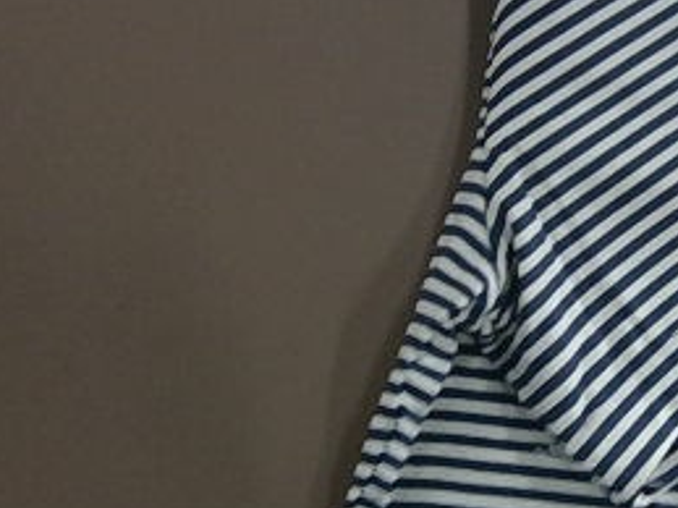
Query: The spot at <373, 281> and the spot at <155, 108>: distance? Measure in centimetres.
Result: ~7.3 cm
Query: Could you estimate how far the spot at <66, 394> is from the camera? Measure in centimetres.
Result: The camera is 31.1 cm from the spot at <66, 394>.
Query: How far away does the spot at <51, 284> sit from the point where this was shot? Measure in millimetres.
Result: 318 mm, roughly.
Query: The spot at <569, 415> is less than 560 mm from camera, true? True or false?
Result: true
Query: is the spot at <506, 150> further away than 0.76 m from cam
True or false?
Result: false
